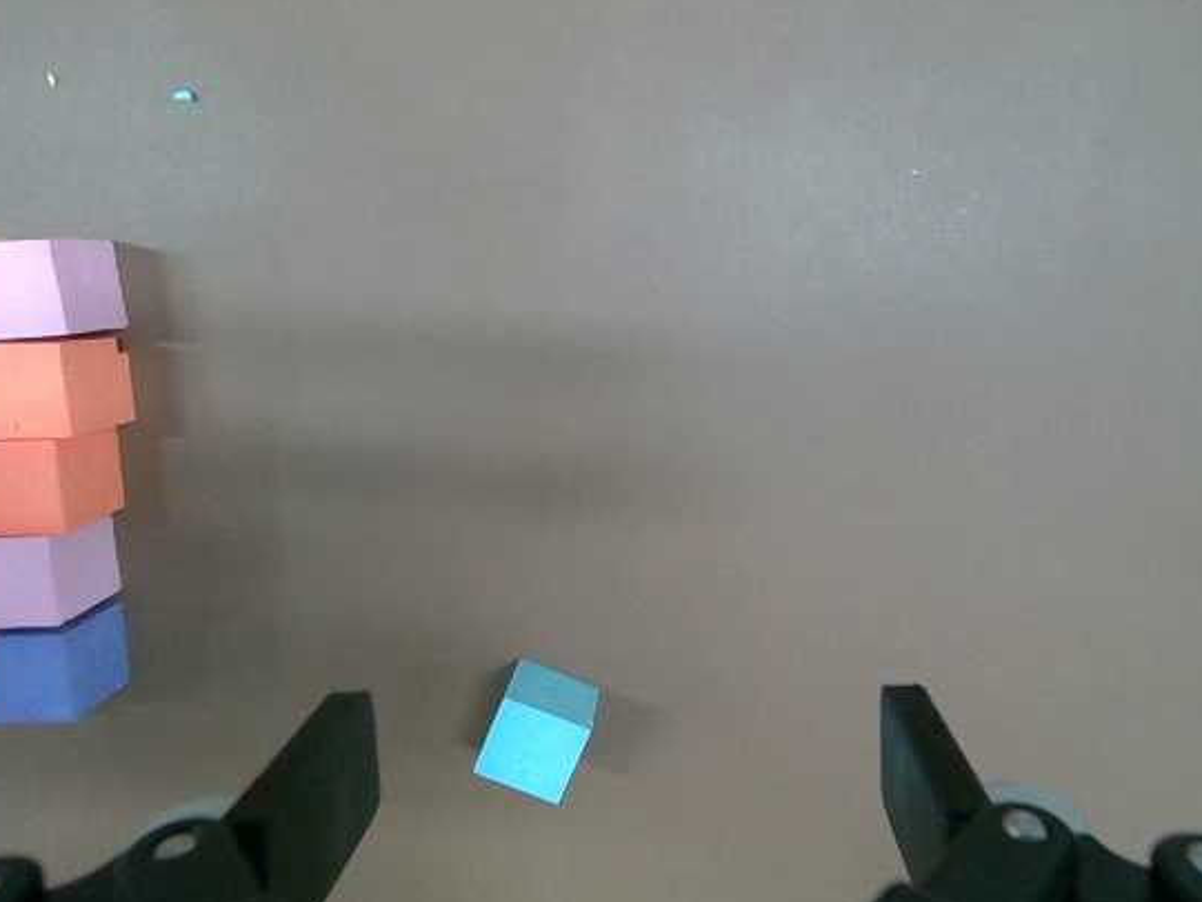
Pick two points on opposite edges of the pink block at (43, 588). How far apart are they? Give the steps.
Physical size ≈ 5.8 cm
Edges: (36, 538), (49, 625)
Apparent size = √((49 - 36)² + (625 - 538)²) = 88 px
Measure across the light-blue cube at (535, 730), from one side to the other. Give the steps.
Physical size ≈ 6.1 cm
Edges: (496, 714), (582, 749)
Apparent size = √((582 - 496)² + (749 - 714)²) = 93 px
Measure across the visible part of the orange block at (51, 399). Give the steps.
Physical size ≈ 5.9 cm
Edges: (48, 341), (54, 437)
Apparent size = √((54 - 48)² + (437 - 341)²) = 96 px
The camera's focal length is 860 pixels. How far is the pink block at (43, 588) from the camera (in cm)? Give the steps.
Distance = focal length × physical size / apparent size = 860 × 5.8 / 88 = 56.7 cm
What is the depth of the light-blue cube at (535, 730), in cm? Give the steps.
Distance = focal length × physical size / apparent size = 860 × 6.1 / 93 = 56.4 cm
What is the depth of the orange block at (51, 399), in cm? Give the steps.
Distance = focal length × physical size / apparent size = 860 × 5.9 / 96 = 52.9 cm
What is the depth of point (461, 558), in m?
0.60
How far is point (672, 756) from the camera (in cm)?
62.3
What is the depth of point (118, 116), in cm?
56.1
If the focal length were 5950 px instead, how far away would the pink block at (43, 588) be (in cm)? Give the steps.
Distance = focal length × physical size / apparent size = 5950 × 5.8 / 88 = 392.2 cm
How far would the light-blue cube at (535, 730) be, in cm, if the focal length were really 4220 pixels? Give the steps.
Distance = focal length × physical size / apparent size = 4220 × 6.1 / 93 = 276.8 cm
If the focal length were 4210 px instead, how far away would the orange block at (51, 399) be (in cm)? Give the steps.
Distance = focal length × physical size / apparent size = 4210 × 5.9 / 96 = 258.7 cm
